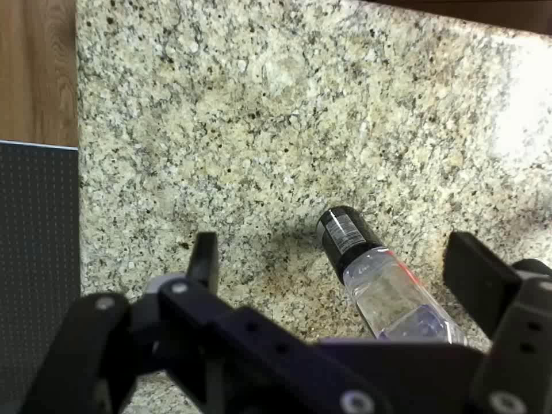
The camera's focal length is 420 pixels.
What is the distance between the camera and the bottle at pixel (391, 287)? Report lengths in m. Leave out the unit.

0.394

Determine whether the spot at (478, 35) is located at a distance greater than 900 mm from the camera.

no

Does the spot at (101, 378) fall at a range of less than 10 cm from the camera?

yes

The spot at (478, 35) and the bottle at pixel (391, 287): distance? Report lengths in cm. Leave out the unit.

32.0

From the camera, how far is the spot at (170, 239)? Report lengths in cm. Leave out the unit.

54.9

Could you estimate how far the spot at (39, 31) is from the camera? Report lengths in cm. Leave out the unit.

116.5

